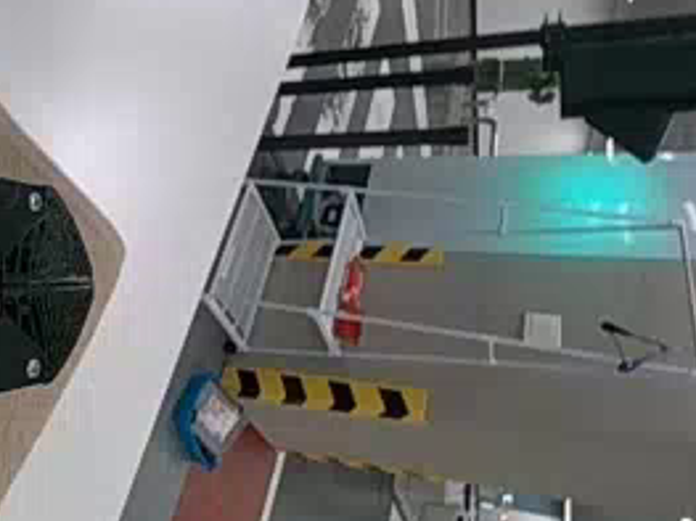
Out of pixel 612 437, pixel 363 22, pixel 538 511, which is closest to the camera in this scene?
pixel 612 437

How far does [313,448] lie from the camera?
258.8 cm

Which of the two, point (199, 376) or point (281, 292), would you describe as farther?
point (281, 292)

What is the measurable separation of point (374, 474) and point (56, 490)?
5131 mm

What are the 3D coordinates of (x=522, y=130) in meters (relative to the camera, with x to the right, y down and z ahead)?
(2.690, -2.021, 9.401)

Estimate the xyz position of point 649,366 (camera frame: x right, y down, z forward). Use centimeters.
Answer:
(83.6, 29.8, 169.3)

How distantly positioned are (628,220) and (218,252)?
1462 mm

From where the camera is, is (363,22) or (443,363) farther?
(363,22)

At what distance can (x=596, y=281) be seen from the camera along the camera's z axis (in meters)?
2.143

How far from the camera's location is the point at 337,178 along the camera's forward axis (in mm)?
2670

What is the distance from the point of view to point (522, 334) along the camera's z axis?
6.805 feet

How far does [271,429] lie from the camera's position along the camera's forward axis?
2.519 m

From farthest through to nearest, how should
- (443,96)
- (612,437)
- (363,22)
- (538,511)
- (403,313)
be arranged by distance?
(538,511) → (443,96) → (363,22) → (403,313) → (612,437)

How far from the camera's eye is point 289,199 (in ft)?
8.744

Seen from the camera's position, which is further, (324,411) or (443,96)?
(443,96)

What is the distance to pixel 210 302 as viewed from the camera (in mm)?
1970

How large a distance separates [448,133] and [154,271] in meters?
1.773

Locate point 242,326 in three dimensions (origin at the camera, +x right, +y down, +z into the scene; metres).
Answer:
(-0.417, 0.259, 2.211)

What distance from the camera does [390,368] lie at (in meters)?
2.084

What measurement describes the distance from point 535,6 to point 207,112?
695.3 centimetres

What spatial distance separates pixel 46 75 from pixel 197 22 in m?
0.181

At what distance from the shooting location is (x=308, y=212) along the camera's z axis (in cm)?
261.0

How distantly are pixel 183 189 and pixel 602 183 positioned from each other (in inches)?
90.98
